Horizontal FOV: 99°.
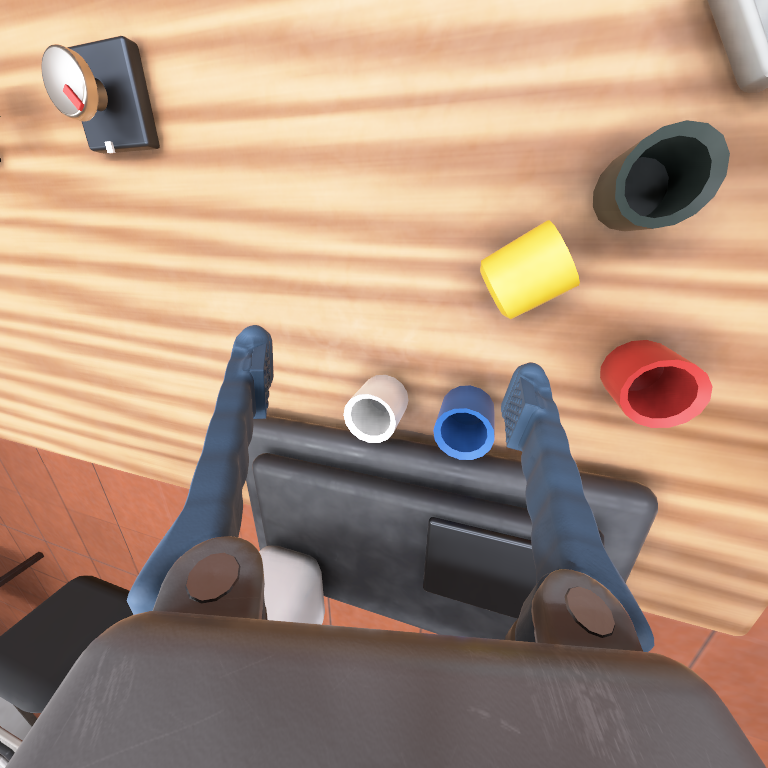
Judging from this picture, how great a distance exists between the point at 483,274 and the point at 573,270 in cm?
8.1

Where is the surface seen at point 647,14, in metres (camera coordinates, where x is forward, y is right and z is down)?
(0.275, 0.222, -0.311)

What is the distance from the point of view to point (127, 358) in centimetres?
63.1

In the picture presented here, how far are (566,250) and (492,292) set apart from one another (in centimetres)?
7.1

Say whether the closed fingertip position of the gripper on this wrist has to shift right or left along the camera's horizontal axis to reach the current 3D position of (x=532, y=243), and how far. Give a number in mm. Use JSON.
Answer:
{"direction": "right", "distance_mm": 136}

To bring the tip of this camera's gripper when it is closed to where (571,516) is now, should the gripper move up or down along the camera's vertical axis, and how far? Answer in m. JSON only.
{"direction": "down", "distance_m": 0.045}

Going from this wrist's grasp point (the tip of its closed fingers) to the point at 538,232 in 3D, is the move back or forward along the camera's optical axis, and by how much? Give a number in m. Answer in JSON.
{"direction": "forward", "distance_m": 0.134}

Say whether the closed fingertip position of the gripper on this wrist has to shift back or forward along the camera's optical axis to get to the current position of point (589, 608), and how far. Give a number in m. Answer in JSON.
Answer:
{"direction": "back", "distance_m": 0.109}

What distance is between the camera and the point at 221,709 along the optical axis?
41mm

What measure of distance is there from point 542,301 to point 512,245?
6.4cm

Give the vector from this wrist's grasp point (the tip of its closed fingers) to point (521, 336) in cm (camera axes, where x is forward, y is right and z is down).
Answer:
(22.5, 16.4, -5.1)

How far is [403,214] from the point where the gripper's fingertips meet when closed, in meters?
0.29

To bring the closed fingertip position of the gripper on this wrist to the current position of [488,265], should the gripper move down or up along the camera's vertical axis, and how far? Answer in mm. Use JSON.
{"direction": "up", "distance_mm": 112}

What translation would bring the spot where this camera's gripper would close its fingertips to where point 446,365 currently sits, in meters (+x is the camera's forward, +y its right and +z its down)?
(0.268, 0.080, -0.018)

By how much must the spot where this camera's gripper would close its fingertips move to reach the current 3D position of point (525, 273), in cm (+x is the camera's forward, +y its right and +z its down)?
(13.5, 13.0, -9.8)

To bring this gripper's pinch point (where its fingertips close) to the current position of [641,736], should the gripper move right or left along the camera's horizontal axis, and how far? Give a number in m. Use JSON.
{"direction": "right", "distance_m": 0.030}

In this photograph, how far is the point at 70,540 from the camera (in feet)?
9.63

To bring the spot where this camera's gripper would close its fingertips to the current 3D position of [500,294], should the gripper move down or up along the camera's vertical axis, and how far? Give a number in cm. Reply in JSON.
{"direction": "up", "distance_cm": 8.2}

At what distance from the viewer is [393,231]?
0.40 metres

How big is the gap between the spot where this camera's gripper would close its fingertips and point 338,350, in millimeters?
320
